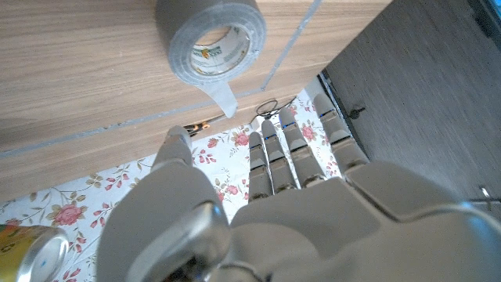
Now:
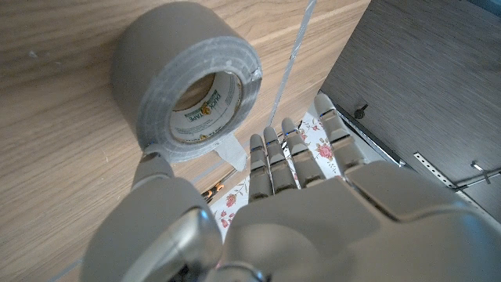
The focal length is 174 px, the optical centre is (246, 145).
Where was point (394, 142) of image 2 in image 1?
[373, 151]
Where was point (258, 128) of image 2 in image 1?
[253, 85]
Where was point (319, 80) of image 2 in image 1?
[322, 62]
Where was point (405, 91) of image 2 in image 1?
[402, 108]
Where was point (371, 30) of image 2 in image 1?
[398, 35]
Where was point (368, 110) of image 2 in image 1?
[363, 113]
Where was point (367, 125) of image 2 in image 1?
[357, 127]
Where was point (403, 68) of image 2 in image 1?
[409, 85]
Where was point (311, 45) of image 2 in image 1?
[321, 23]
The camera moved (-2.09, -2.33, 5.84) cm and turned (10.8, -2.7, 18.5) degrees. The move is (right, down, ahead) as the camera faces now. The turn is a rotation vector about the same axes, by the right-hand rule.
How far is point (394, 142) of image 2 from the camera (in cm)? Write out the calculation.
In image 1: (373, 151)
Lens distortion: small
Corrected for the turn = (373, 151) rotated by (-10.8, 2.7, -18.5) degrees = (387, 141)
Disparity in x = 387 − 394 = -7 px, too small to triangulate
Depth ≈ 160.0 cm
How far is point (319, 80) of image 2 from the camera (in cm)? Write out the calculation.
In image 1: (322, 62)
Lens distortion: small, but non-square pixels can throw off triangulation
Depth ≈ 47.9 cm
